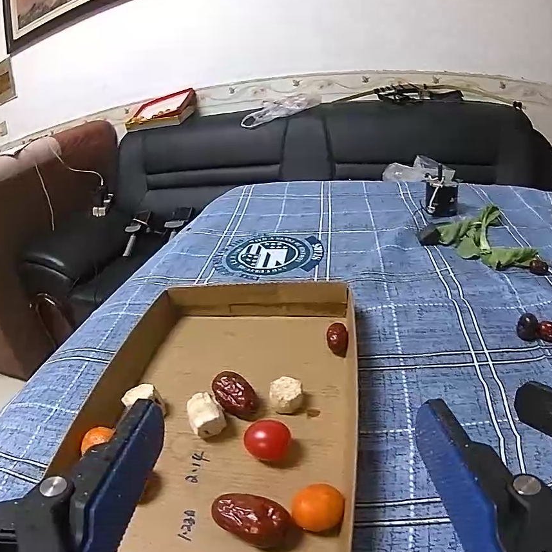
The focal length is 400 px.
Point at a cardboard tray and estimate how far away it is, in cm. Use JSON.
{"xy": [265, 330], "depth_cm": 40.7}
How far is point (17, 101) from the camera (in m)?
1.81
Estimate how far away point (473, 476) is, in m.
0.08
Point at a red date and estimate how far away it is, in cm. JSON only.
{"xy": [254, 518], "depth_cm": 20.4}
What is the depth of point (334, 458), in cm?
26.6
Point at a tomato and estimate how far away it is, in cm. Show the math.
Location: (265, 437)
Endpoints: (245, 431), (288, 447)
Size in pixels = sqrt((288 - 245)^2 + (447 - 431)^2) = 46 px
True size: about 3.2 cm
Distance from the camera = focal length * true size / size in pixels = 400 * 3.2 / 46 = 27.8 cm
